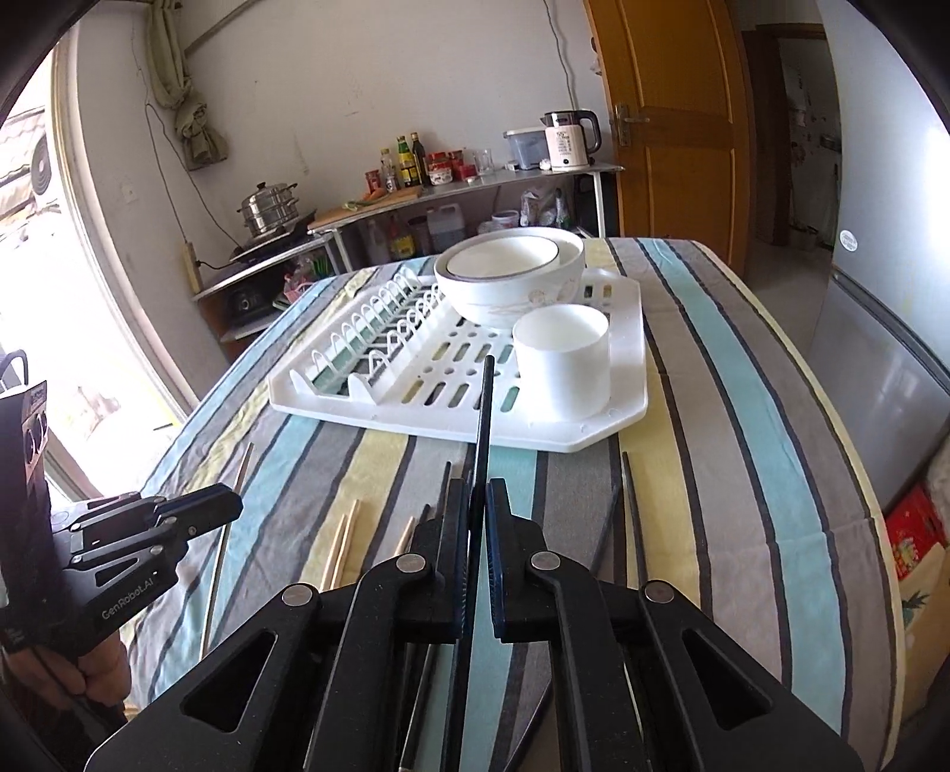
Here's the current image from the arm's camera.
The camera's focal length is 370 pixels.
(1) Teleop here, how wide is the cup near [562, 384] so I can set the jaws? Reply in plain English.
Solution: 63 millimetres wide.
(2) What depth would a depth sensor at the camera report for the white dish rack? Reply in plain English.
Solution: That's 350 millimetres.
